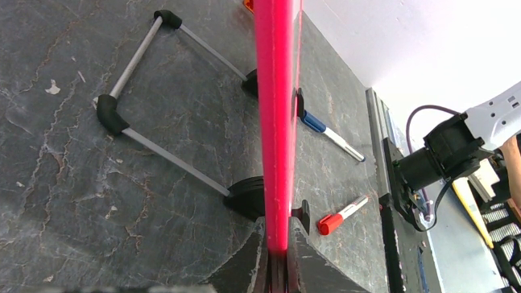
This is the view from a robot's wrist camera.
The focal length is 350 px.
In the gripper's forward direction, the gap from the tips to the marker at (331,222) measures 104 mm.
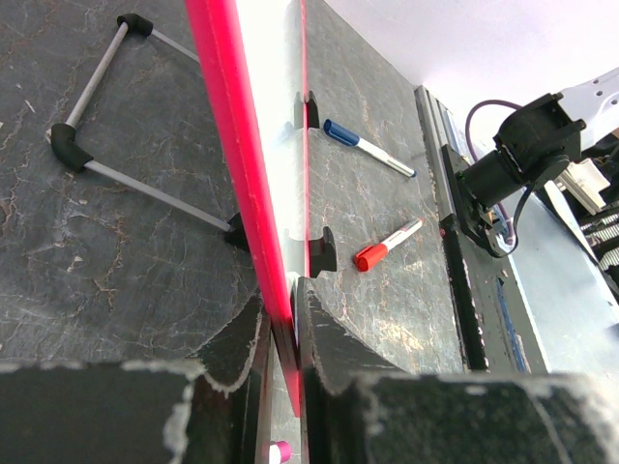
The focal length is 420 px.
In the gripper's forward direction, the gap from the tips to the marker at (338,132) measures 256 mm.
